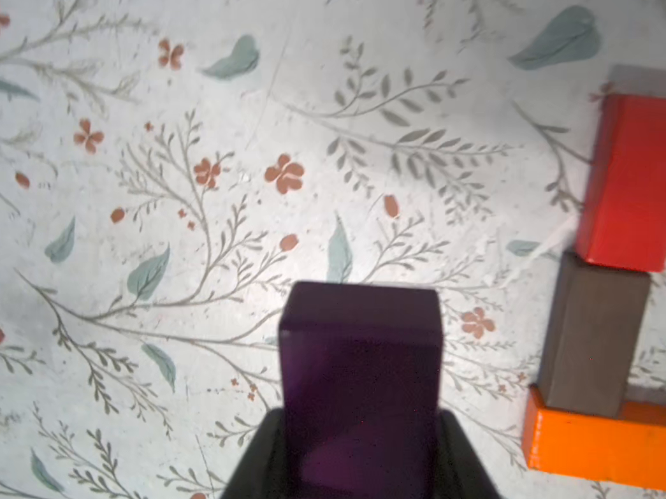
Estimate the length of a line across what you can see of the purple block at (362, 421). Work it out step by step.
True size ≈ 2.7 cm
Edge pixels: (285, 417), (435, 426)
Size in the image = √((435 − 285)² + (426 − 417)²) = 150 px
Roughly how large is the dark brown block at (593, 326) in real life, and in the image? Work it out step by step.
True size ≈ 6.0 cm
Edge pixels: (576, 412), (606, 268)
Size in the image = √((606 − 576)² + (412 − 268)²) = 147 px
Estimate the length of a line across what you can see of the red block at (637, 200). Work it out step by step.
True size ≈ 6.0 cm
Edge pixels: (624, 268), (657, 98)
Size in the image = √((657 − 624)² + (268 − 98)²) = 173 px
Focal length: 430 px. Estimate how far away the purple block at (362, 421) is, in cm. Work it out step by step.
Depth = focal length × true size ÷ size in the image = 430 × 2.7 ÷ 150 = 7.7 cm
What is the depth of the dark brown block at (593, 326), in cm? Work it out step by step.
Depth = focal length × true size ÷ size in the image = 430 × 6.0 ÷ 147 = 17.6 cm
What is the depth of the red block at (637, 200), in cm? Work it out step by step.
Depth = focal length × true size ÷ size in the image = 430 × 6.0 ÷ 173 = 14.9 cm
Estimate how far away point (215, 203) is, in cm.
19.5
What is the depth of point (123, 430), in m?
0.23
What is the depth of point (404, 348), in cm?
7.2
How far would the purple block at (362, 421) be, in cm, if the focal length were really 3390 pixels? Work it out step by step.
Depth = focal length × true size ÷ size in the image = 3390 × 2.7 ÷ 150 = 61.0 cm
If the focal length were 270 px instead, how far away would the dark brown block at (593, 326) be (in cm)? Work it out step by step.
Depth = focal length × true size ÷ size in the image = 270 × 6.0 ÷ 147 = 11.0 cm
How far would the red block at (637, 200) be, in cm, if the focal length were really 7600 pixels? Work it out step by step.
Depth = focal length × true size ÷ size in the image = 7600 × 6.0 ÷ 173 = 263.6 cm
